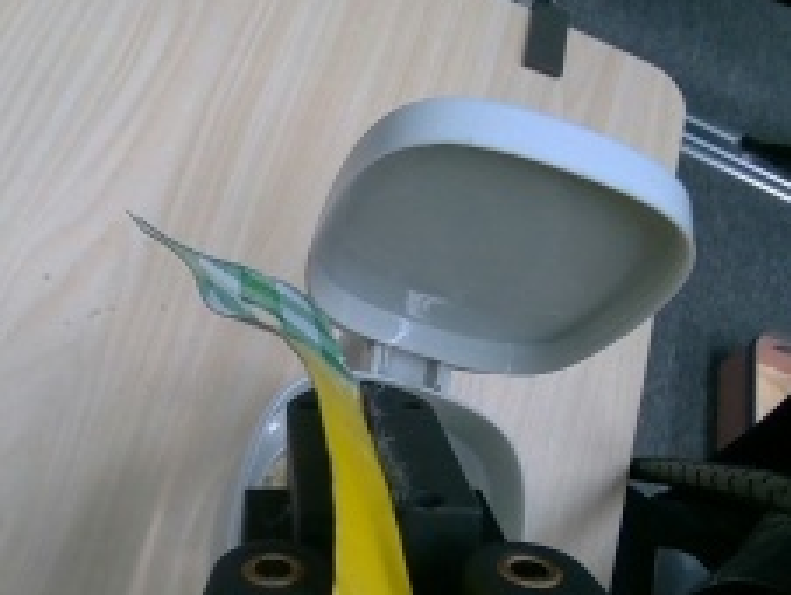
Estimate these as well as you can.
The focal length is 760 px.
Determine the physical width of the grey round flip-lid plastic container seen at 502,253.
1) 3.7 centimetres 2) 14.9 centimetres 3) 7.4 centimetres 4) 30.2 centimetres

3)

